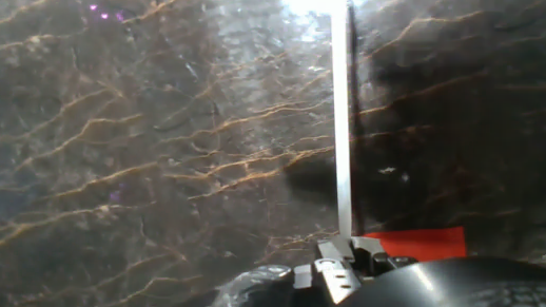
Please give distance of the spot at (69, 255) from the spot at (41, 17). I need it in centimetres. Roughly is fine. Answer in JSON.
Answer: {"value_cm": 20}
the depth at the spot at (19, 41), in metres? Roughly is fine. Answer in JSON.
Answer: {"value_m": 0.37}
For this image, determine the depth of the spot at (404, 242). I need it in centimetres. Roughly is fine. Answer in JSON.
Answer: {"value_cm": 38}
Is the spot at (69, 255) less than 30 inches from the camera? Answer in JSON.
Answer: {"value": true}
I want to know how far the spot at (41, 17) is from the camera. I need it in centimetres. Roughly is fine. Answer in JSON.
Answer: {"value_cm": 36}
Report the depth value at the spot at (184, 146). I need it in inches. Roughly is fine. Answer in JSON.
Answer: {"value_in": 15}
